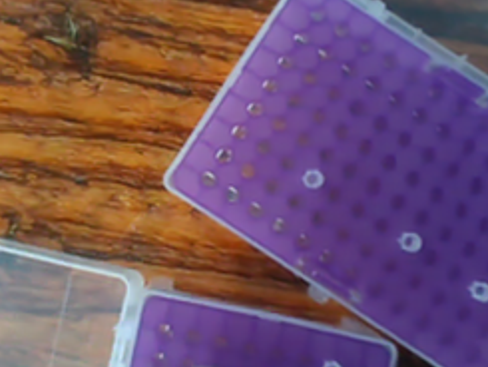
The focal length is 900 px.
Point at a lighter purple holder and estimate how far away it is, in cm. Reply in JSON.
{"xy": [361, 162], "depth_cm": 28.2}
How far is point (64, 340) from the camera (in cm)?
32.1
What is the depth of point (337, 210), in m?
0.282
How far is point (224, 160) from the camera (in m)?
0.281
